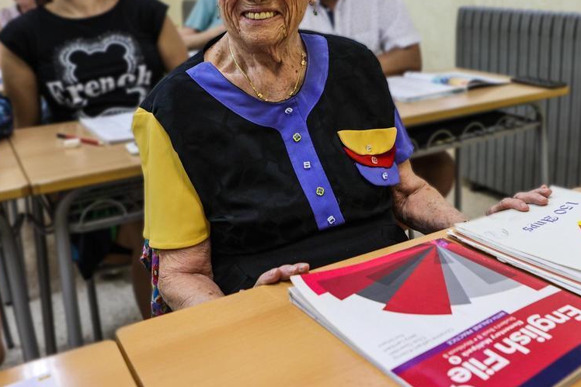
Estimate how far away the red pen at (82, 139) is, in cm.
182.9
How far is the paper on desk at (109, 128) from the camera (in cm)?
195.7
